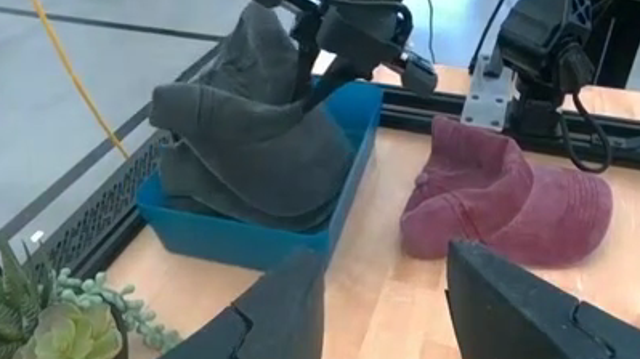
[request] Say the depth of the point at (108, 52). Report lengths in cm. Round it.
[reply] Approx. 282 centimetres.
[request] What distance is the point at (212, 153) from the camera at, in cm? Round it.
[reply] Approx. 46 centimetres.
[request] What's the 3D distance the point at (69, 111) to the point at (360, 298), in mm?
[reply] Approx. 2283 millimetres.
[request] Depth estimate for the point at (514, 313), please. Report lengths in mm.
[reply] Approx. 74 millimetres.
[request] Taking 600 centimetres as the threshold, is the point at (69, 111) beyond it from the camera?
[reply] No.
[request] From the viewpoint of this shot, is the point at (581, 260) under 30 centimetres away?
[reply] No.
